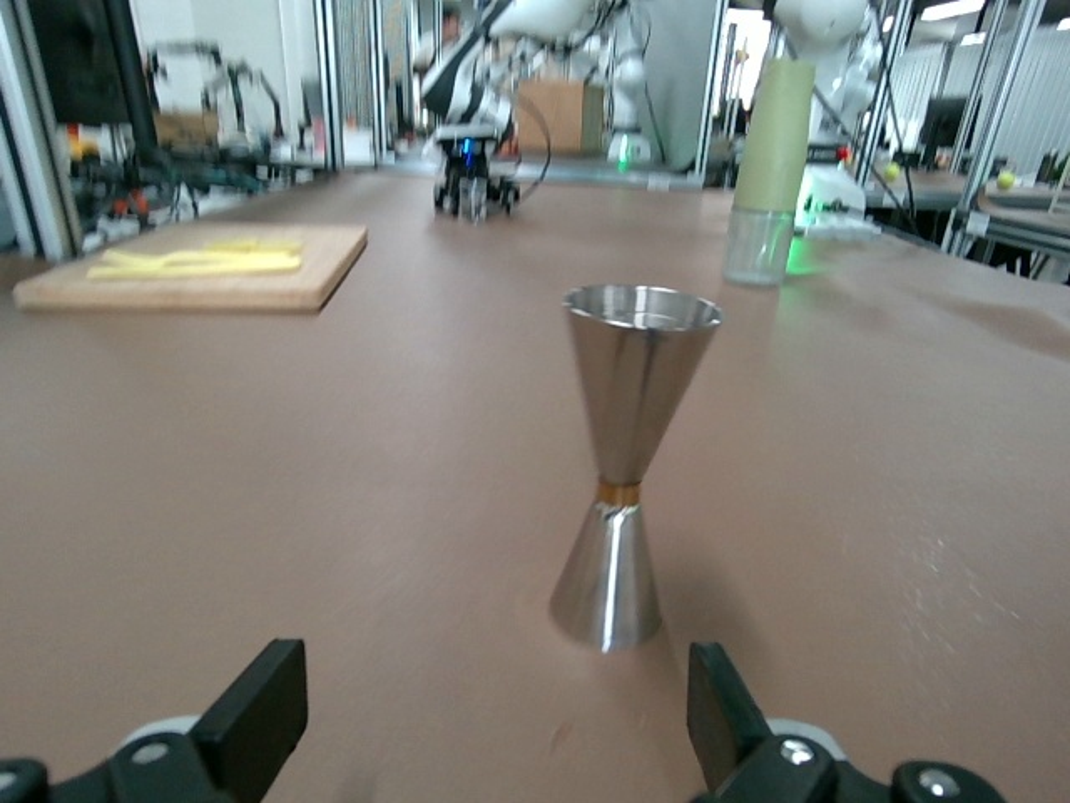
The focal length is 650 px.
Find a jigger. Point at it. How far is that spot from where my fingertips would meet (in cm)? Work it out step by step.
Where the fingertips would meet: pixel (499, 653), depth ≈ 16.4 cm
Jigger: pixel (626, 467), depth ≈ 21.1 cm
Forward = object depth − fingertip depth = 21.1 − 16.4 = 4.7 cm
Right of the fingertips ≈ 3.8 cm
Down from the fingertips ≈ -4.3 cm
Total distance = √(forward² + right² + down²) = √(4.7² + 3.8² + (-4.3)²) = 7.4 cm
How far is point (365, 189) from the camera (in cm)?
139.9
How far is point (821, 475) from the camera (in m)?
0.341
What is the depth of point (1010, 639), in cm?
23.3
